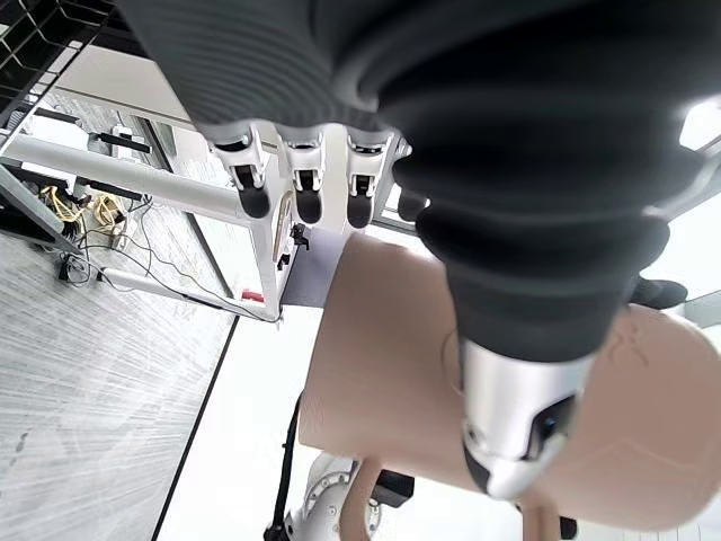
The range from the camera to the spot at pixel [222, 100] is 81 mm.
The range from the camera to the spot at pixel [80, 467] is 1456 mm.
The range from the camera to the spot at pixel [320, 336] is 96 mm.
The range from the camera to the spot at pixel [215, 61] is 68 mm.
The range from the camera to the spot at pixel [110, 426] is 1613 mm.
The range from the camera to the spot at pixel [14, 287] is 920 mm.
